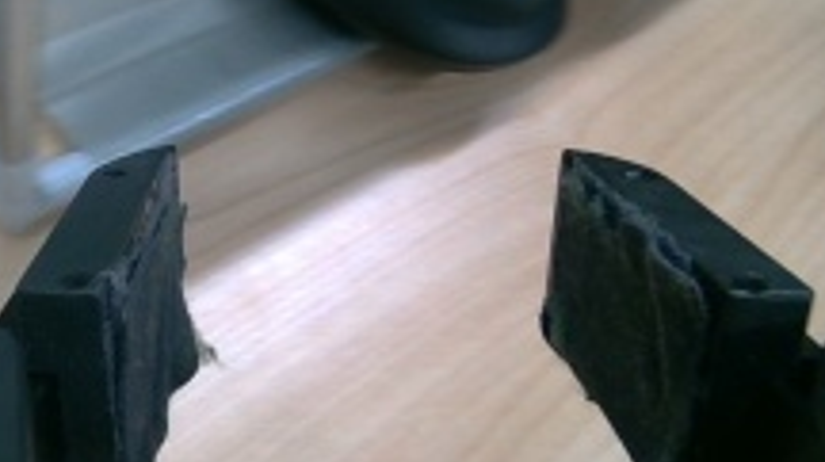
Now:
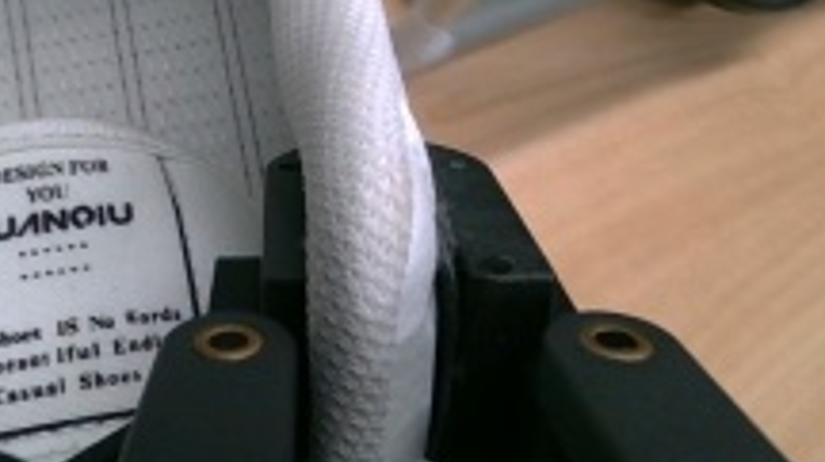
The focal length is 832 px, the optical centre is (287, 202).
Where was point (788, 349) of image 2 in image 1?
[593, 457]
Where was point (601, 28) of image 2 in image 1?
[322, 116]
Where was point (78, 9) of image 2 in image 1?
out of view
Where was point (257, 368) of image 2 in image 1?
on the gripper
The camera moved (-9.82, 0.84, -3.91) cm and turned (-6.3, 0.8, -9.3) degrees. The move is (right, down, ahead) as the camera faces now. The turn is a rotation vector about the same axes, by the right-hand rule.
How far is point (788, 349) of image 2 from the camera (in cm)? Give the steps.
Same point in image 1: (593, 457)
Lens distortion: small
With the camera's turn undone = (593, 457) rotated by (6.3, -0.8, 9.3) degrees = (535, 402)
Parallax in x = 535 - 788 = -253 px
Pixels from centre = 535 - 287 = 248 px
Depth = (focal length * move right - pixels from centre * move ahead) / parallax = (832 * (-9.82) - 248 * (-3.91)) / (-253) = (-8170.24 - (-969.68)) / (-253) = -7200.56 / (-253) = 28.5 cm
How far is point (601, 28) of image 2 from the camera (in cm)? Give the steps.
Same point in image 1: (322, 116)
Lens distortion: small
With the camera's turn undone = (322, 116) rotated by (6.3, -0.8, 9.3) degrees = (332, 29)
Parallax in x = 332 - 601 = -269 px
Pixels from centre = 332 - 287 = 45 px
Depth = (focal length * move right - pixels from centre * move ahead) / parallax = (832 * (-9.82) - 45 * (-3.91)) / (-269) = (-8170.24 - (-175.95)) / (-269) = -7994.29 / (-269) = 29.7 cm
